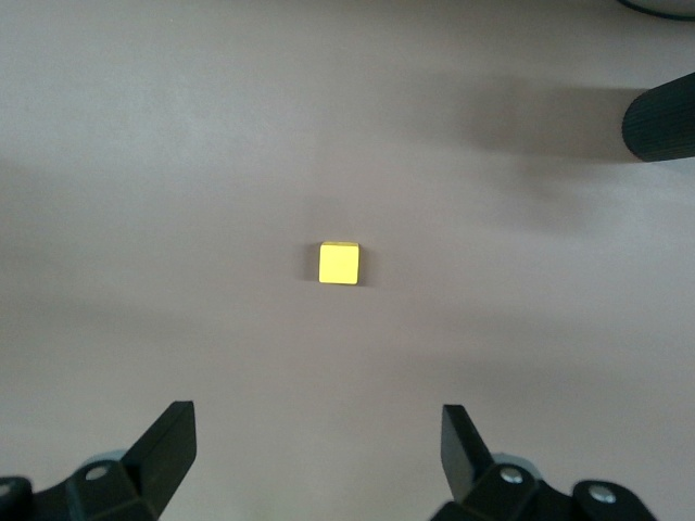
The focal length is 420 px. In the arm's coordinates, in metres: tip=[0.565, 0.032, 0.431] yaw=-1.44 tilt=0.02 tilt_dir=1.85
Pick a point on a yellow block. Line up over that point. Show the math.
Yellow block: at (339, 263)
Spot straight below the gripper: (345, 273)
Offset right in the picture: about -0.007 m
Offset up in the picture: about 0.013 m
Picture right, in the arm's axes = (cos(yaw), sin(yaw)) = (cos(-1.44), sin(-1.44)) = (0.130, -0.991)
Picture up, in the arm's axes = (-sin(yaw), cos(yaw)) = (0.991, 0.130)
Move = offset right * picture right + offset up * picture up = -0.007 * (0.130, -0.991) + 0.013 * (0.991, 0.130) = (0.012, 0.009) m
New position = tip + move = (0.565, 0.032) + (0.012, 0.009) = (0.577, 0.041) m
Length of the move = sqrt(0.012^2 + 0.009^2) = 0.015 m
Lined up before the move (within 0.02 m)? 0.015 < 0.02, so yes
